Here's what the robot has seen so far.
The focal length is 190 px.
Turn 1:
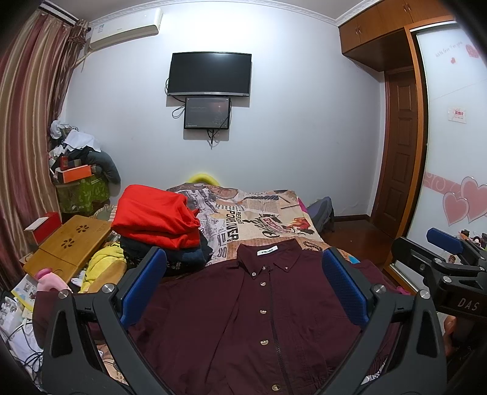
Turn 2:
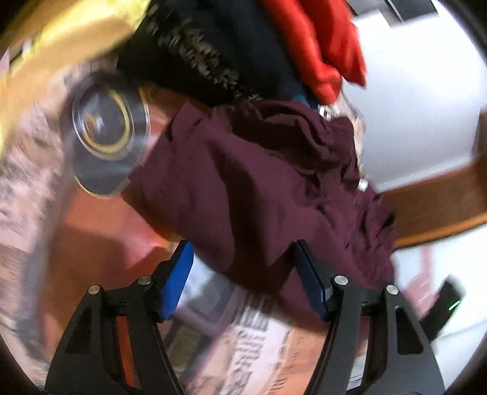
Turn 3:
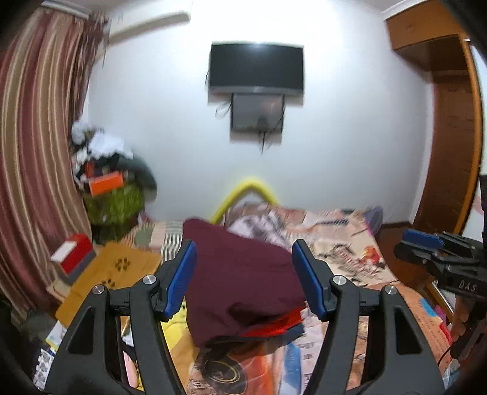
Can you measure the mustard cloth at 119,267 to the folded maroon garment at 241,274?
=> Around 599 mm.
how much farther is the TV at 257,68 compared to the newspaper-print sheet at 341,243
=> The TV at 257,68 is 383 mm farther back.
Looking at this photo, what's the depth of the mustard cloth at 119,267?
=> I'd say 613 mm.
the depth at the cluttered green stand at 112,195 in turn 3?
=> Roughly 1121 mm.
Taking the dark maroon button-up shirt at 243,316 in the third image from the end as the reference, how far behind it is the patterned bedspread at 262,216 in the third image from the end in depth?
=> Something like 601 mm.
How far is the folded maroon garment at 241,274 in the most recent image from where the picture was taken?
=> The folded maroon garment at 241,274 in the most recent image sits about 339 mm away.
